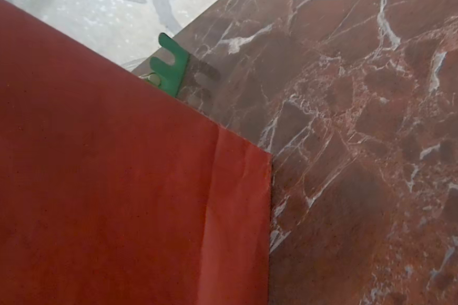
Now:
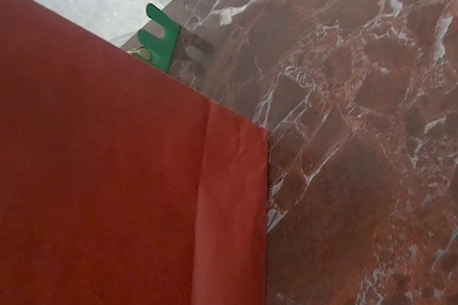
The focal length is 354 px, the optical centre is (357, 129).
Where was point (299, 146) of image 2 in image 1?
[302, 170]
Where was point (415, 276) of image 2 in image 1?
[410, 295]
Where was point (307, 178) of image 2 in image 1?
[309, 200]
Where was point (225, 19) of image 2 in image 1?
[233, 48]
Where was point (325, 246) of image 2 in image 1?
[325, 266]
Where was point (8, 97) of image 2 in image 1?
[45, 123]
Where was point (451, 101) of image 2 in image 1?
[445, 130]
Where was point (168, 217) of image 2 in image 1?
[179, 235]
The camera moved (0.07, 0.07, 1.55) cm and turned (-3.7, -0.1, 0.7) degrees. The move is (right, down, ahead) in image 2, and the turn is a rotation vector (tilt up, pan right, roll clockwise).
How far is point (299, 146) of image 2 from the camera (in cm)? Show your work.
In image 1: (302, 170)
Lens distortion: small
With the camera's turn undone = (302, 170) rotated by (3.7, 0.1, -0.7) degrees = (303, 148)
Shift in x = 303 − 299 = 4 px, too small to triangulate
Depth by eye ≈ 25.9 cm
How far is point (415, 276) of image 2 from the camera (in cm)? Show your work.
In image 1: (410, 295)
Lens distortion: small, but non-square pixels can throw off triangulation
Depth by eye ≈ 18.7 cm
